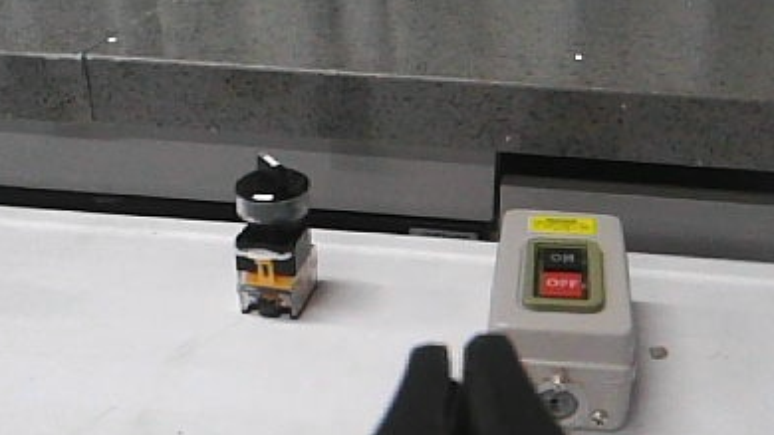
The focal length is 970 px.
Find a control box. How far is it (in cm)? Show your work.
Position in the image: (562, 281)
Opposite edges: (491, 315), (634, 324)
Apparent size = √((634 − 491)² + (324 − 315)²) = 143 px
Real size ≈ 5.6 cm
Depth = focal length × real size ÷ apparent size = 970 × 5.6 ÷ 143 = 38.0 cm
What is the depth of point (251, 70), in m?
0.510
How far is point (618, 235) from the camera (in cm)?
44.4
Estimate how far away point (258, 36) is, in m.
0.558
